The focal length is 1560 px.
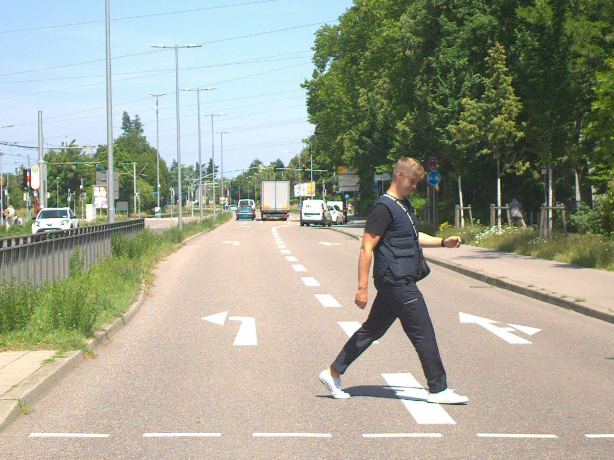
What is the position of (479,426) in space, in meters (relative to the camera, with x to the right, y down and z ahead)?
(1.17, 1.32, 10.59)

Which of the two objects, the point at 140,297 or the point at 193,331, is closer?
the point at 193,331

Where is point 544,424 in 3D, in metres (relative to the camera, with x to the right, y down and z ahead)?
(1.62, 1.32, 10.72)

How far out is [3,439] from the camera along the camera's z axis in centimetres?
969

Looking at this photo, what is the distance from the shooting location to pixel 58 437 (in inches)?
390

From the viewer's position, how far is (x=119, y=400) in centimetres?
1169

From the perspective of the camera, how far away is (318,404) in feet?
38.0

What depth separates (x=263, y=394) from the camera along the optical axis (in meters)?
12.2

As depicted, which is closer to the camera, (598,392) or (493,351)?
(598,392)

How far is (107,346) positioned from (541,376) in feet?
15.0

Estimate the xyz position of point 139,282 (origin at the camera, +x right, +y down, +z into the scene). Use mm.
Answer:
(-2578, 805, 23996)

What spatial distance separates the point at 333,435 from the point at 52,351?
5.10 metres

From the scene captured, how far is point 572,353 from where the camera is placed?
15659mm

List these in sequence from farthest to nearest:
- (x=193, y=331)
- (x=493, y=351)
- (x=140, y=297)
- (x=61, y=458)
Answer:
(x=140, y=297), (x=193, y=331), (x=493, y=351), (x=61, y=458)

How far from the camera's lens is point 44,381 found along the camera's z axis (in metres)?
12.1

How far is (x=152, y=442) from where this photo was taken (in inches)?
380

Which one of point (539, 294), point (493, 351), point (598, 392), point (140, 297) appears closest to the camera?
point (598, 392)

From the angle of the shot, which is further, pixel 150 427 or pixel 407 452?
pixel 150 427

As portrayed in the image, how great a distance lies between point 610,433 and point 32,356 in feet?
19.2

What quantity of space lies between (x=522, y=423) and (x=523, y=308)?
11947 mm

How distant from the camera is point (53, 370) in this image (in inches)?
506

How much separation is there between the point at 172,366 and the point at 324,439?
4604 mm

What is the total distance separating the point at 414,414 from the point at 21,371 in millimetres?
3532
